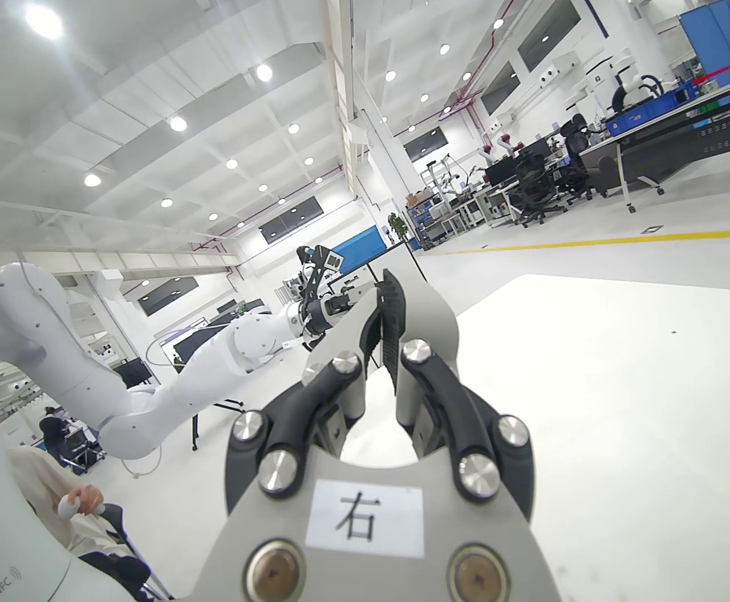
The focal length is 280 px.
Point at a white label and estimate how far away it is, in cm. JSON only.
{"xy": [351, 517], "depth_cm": 5.2}
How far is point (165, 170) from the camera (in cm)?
416.7
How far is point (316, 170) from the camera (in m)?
6.490
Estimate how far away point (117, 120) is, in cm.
304.0
